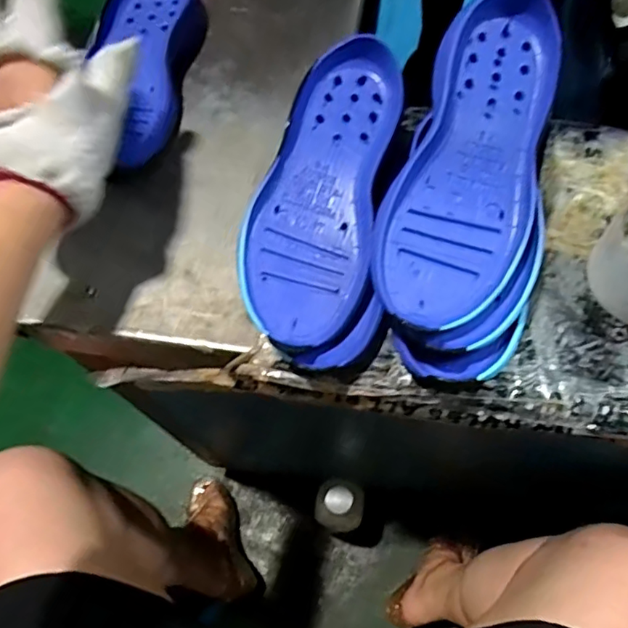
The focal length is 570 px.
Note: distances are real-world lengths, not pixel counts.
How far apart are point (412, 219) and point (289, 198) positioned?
0.282ft

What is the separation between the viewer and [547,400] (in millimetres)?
350

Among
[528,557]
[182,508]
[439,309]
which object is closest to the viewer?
[439,309]

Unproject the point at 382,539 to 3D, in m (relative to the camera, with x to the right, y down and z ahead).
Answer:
(0.118, 0.387, 0.945)

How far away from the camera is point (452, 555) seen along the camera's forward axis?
2.688ft

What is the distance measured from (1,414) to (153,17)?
82.5 cm

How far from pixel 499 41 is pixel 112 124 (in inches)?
9.42

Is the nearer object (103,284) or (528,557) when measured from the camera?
(103,284)

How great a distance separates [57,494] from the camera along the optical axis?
0.526 m

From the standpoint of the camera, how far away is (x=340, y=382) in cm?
36.6

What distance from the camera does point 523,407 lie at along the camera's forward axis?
35.1 centimetres

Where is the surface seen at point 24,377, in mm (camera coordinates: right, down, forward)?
(-530, 118, 1049)

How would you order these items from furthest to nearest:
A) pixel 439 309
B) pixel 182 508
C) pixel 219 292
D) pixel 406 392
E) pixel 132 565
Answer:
pixel 182 508, pixel 132 565, pixel 219 292, pixel 406 392, pixel 439 309

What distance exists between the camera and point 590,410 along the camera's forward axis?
0.346 metres

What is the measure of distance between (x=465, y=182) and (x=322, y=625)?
2.674 feet

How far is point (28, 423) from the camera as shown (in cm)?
106.1

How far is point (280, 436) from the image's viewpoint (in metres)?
1.034

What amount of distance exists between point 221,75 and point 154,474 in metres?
0.761

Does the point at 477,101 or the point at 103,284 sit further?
the point at 103,284

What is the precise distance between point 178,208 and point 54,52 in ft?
0.450

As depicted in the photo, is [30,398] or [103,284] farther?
[30,398]

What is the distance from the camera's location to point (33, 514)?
20.09 inches

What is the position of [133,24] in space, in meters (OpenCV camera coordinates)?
(-0.149, -0.240, 0.490)
